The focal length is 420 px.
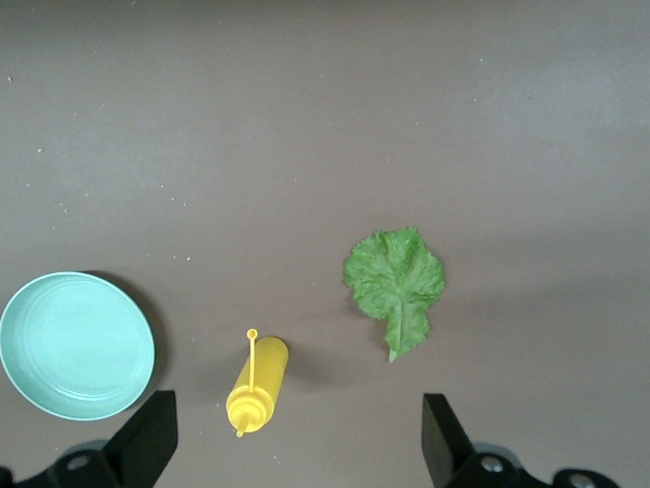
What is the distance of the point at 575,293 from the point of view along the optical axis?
0.525m

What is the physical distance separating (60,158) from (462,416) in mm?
613

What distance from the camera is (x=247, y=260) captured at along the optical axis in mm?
535

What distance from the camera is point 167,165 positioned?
1.709 feet

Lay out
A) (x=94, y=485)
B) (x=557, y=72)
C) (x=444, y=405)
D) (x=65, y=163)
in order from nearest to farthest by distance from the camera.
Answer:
(x=94, y=485) < (x=444, y=405) < (x=557, y=72) < (x=65, y=163)

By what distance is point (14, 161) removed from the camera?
0.528 metres

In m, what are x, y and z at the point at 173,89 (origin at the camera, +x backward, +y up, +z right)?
(-0.508, 0.185, -0.181)

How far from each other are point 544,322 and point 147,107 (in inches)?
22.21

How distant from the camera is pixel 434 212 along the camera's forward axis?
51.9 centimetres

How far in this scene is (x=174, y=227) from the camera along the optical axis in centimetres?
53.2

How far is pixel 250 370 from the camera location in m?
0.397

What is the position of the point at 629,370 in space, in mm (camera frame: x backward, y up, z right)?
(-536, -166, 398)

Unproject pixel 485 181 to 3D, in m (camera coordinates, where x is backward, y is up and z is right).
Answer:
(-0.511, 0.076, 0.195)

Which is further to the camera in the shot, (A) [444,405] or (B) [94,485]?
(A) [444,405]

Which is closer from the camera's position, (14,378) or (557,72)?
(557,72)

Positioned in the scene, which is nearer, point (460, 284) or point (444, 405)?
point (444, 405)

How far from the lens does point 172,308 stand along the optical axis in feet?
1.797

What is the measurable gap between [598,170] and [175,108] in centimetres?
51.7

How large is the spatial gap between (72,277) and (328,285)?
322mm

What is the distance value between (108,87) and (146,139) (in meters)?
0.075

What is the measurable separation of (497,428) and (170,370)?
44.4 centimetres

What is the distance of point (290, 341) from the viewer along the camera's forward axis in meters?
0.549

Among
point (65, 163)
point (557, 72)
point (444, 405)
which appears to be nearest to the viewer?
point (444, 405)
